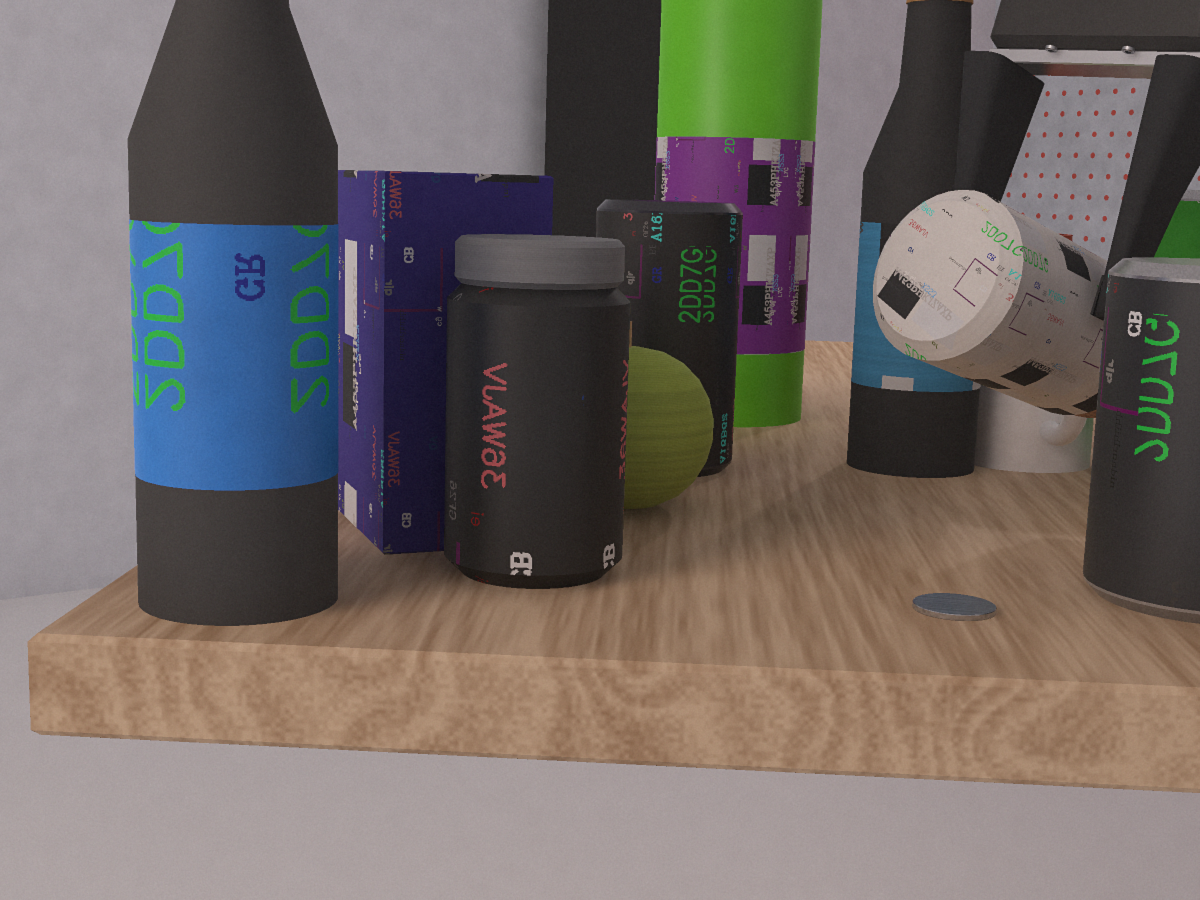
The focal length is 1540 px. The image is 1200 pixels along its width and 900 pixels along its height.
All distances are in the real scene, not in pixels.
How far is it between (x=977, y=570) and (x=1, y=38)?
9.016ft

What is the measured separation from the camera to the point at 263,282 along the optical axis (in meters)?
0.432

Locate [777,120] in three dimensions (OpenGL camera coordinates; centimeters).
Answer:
(9.4, 17.5, -81.7)

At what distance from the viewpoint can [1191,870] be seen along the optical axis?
1957 mm

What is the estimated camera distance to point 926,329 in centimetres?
56.0

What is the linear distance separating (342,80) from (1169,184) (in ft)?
9.413

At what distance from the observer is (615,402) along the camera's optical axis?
0.495 meters

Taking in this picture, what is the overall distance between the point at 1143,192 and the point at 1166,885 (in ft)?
5.164

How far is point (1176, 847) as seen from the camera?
202.5 centimetres

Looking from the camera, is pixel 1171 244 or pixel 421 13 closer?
pixel 1171 244

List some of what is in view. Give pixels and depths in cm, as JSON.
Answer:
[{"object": "coin", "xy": [954, 607], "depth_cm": 48.1}]

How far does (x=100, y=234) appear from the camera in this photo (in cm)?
301.5

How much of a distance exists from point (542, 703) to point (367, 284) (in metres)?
0.184

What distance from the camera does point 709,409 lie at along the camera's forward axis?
613mm

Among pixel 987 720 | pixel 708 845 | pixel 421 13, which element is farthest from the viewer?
pixel 421 13

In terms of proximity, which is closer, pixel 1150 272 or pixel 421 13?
pixel 1150 272

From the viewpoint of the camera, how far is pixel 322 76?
126.98 inches

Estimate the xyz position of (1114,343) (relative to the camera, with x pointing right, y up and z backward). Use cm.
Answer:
(16.3, 3.4, -49.0)
